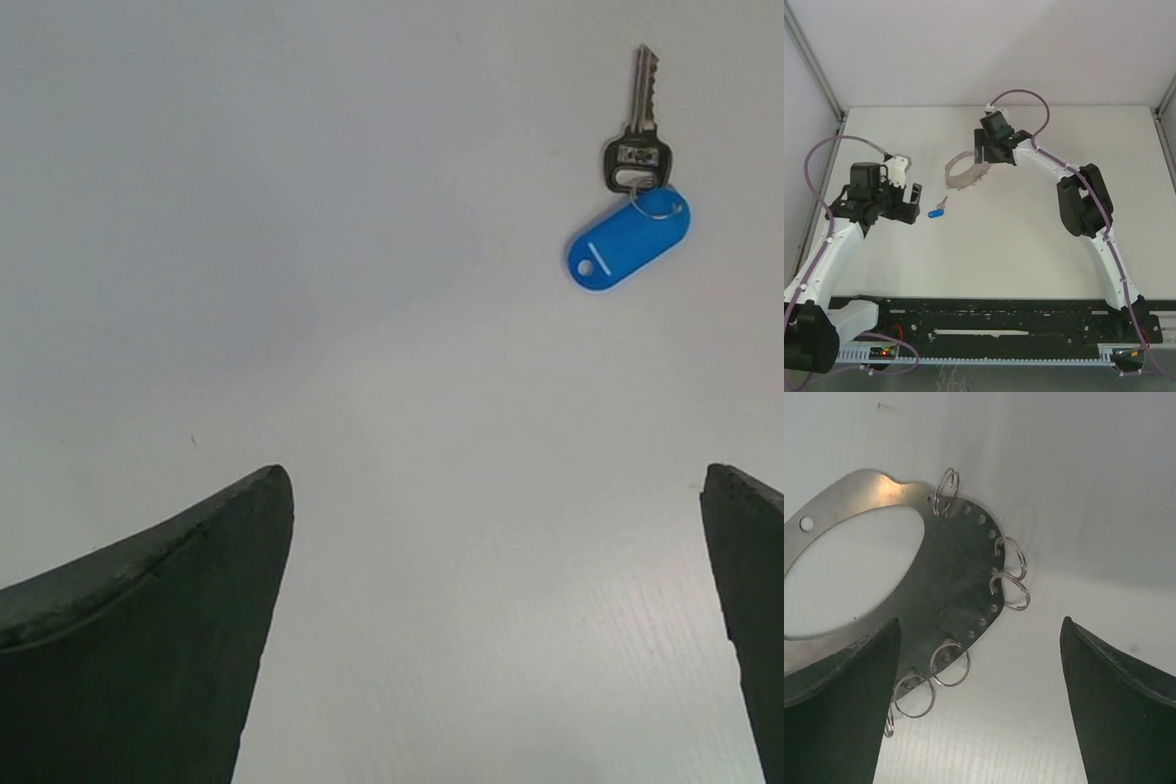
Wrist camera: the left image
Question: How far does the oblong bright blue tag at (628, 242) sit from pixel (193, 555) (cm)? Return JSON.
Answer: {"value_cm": 19.6}

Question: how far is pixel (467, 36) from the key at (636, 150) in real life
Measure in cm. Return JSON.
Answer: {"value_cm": 7.5}

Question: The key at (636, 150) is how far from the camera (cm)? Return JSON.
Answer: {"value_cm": 24.8}

